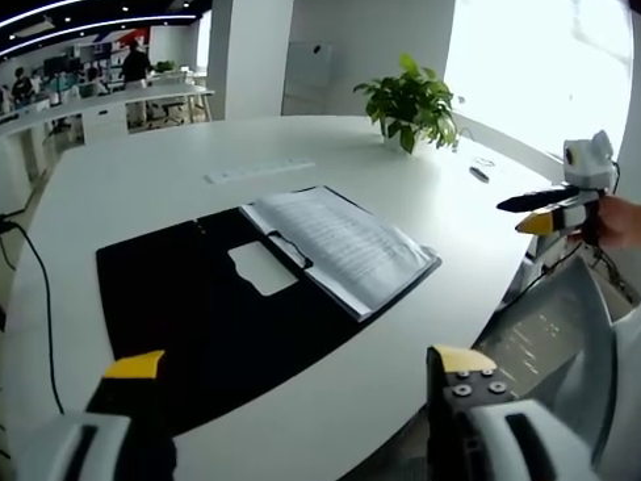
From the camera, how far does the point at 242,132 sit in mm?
929

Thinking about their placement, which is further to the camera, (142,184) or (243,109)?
(243,109)

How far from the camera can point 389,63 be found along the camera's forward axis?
8.110ft

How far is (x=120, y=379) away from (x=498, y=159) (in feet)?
6.142

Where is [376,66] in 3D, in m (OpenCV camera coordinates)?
(0.657, -1.906, 2.584)

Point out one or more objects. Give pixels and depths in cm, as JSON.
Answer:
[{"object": "potted green plant", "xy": [411, 108], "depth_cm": 84.9}]

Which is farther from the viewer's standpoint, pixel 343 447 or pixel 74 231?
pixel 74 231

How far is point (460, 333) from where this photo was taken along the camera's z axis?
0.331 metres

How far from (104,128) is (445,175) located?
239.0 centimetres

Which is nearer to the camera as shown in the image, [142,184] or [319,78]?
[142,184]

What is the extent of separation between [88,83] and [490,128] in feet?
15.897

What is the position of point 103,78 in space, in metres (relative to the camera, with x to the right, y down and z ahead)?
(-3.562, -2.682, 2.917)

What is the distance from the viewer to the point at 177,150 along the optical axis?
2.367 feet

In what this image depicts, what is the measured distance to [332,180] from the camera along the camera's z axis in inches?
26.24

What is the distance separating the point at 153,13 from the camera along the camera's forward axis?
394.5cm

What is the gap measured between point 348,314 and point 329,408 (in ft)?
0.416

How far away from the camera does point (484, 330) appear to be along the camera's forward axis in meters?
0.356

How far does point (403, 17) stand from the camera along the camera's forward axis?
2118mm
